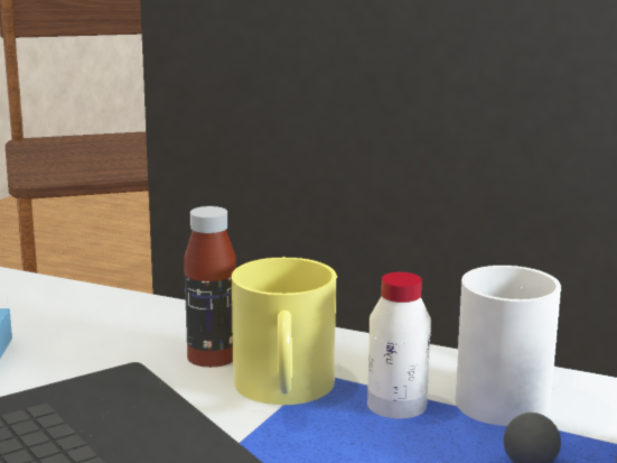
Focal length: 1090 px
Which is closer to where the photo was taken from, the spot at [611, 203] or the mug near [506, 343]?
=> the mug near [506, 343]
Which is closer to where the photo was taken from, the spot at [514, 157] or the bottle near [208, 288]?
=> the bottle near [208, 288]
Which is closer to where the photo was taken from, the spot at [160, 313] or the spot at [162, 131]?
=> the spot at [160, 313]
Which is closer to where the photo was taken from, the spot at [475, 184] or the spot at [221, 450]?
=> the spot at [221, 450]
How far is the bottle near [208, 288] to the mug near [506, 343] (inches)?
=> 9.7 in
